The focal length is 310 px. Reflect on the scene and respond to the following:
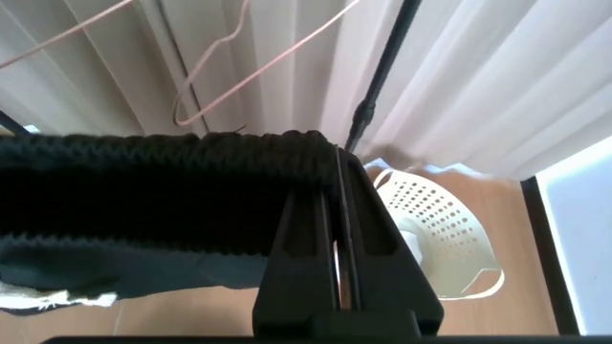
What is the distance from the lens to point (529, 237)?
1362 millimetres

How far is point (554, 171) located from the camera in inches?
50.80

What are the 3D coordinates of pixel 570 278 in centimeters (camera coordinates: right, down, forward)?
(102.3, 41.1, 119.4)

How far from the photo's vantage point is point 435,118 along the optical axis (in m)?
1.054

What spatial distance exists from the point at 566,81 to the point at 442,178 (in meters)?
0.665

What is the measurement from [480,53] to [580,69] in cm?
29.0

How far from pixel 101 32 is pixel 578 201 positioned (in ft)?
5.462

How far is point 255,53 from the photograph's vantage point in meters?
0.793

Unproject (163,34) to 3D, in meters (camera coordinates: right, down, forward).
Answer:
(-0.329, -0.318, 0.715)

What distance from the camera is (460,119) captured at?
3.506ft

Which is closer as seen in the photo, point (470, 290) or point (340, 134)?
point (470, 290)

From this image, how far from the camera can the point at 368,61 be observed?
0.858 metres

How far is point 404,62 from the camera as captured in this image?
2.733 feet

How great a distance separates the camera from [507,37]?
734 mm

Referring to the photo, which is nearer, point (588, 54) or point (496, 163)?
point (588, 54)

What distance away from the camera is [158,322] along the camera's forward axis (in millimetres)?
1105

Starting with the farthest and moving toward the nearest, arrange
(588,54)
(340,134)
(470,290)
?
(340,134) > (470,290) > (588,54)

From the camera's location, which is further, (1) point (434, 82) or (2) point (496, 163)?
(2) point (496, 163)

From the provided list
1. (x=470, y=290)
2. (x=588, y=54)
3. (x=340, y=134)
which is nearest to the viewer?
(x=588, y=54)

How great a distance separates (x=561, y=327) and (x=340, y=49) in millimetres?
1355

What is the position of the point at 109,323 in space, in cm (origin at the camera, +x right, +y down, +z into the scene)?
(-69.6, 53.8, 109.3)

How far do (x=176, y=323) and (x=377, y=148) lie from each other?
1.007 metres

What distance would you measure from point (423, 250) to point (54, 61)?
1.393 metres
